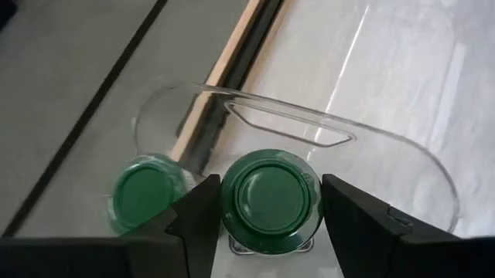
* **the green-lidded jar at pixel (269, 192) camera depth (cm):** 9.4
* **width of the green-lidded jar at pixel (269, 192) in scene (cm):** 3.8
